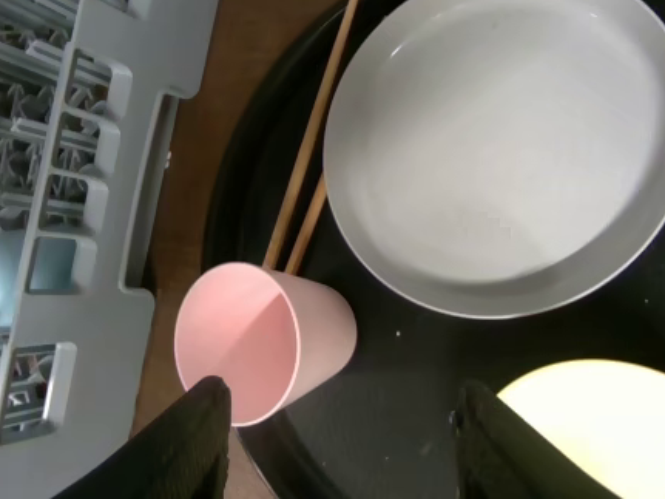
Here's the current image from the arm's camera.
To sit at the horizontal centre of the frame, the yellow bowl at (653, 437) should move left.
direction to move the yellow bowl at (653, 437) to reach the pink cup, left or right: left
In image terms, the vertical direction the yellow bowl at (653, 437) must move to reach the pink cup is up.
